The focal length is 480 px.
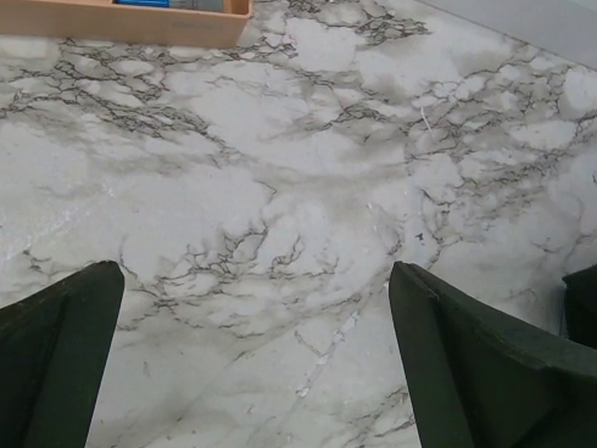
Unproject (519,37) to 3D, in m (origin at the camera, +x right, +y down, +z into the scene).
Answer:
(0.193, -0.164, 0.420)

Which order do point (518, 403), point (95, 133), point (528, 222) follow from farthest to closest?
point (528, 222), point (95, 133), point (518, 403)

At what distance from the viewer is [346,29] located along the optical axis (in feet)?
1.187

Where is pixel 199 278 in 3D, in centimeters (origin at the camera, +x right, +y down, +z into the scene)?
(-6.3, 3.4, 30.2)

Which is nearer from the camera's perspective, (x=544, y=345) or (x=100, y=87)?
(x=544, y=345)

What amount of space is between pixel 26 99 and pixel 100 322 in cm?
21.1

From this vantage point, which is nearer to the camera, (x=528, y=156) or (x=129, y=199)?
(x=129, y=199)

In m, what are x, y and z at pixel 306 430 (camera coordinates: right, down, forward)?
(0.005, 0.135, 0.316)

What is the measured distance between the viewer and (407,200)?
363 mm

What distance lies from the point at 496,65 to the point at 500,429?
0.396 meters

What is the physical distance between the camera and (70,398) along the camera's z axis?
109 mm

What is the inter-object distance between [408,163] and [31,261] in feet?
0.876

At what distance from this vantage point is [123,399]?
278 millimetres

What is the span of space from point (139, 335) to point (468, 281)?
0.802ft

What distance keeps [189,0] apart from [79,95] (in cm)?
9.0

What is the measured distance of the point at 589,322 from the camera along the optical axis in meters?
0.372

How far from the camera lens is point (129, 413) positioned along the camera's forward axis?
27.8 centimetres

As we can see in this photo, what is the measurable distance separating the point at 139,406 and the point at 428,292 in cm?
22.7

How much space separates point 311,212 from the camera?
33.4 cm

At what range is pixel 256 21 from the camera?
33.6cm

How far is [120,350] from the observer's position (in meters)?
0.280

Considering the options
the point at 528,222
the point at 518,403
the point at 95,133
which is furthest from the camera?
the point at 528,222

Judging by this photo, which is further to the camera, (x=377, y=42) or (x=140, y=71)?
(x=377, y=42)
